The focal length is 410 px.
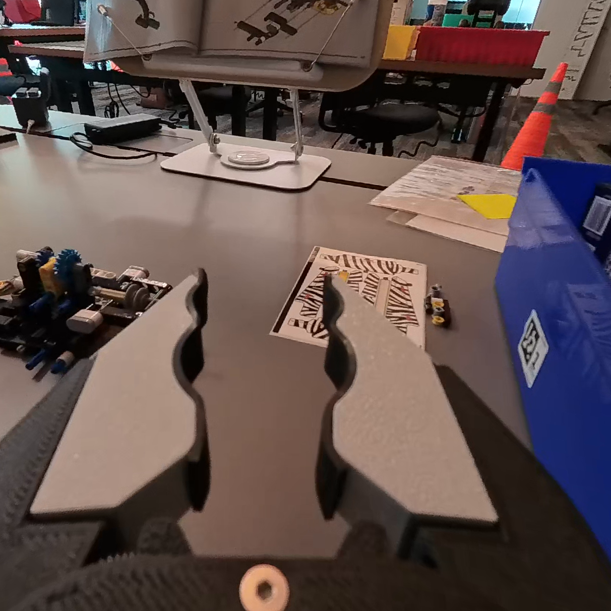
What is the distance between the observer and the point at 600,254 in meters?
0.29

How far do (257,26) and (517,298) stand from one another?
382 millimetres

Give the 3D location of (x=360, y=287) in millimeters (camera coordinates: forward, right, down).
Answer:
(350, 44, -15)

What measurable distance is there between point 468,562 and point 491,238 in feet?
1.45

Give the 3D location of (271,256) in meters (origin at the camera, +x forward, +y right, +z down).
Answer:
(0.379, -0.034, -0.046)

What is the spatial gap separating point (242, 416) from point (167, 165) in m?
0.46

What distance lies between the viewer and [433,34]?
151.6cm

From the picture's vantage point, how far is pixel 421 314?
32.3 cm

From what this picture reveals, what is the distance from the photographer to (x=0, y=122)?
730mm

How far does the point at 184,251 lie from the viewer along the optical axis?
14.71 inches

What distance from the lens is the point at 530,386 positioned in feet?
0.80

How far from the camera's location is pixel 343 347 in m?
0.10

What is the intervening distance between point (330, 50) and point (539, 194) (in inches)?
11.22

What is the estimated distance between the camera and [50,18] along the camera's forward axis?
3135 millimetres

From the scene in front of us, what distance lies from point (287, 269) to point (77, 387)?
0.29m

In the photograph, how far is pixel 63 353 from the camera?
23.6cm

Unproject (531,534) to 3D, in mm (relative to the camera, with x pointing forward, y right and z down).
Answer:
(63, 33, 34)
